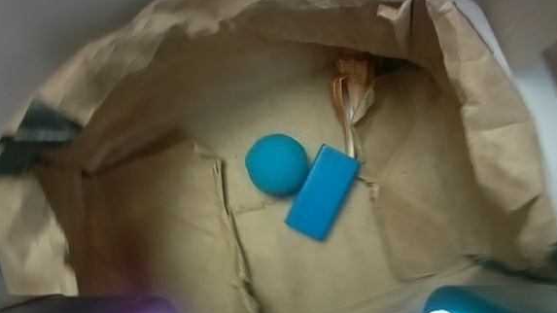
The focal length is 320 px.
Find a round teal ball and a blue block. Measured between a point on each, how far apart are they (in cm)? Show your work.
Round teal ball: at (276, 163), depth ~ 21.3 cm
Blue block: at (324, 193), depth ~ 21.9 cm
Difference across the image ~ 3.8 cm
Depth difference = 21.9 - 21.3 = 0.6 cm
Total distance = sqrt(difference across the image**2 + depth difference**2) = sqrt(3.8**2 + 0.6**2) = 3.8 cm
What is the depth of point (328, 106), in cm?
23.8
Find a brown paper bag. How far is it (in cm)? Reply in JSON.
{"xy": [464, 113], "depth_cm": 13.8}
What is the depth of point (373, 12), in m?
0.14
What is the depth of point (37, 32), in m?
0.15
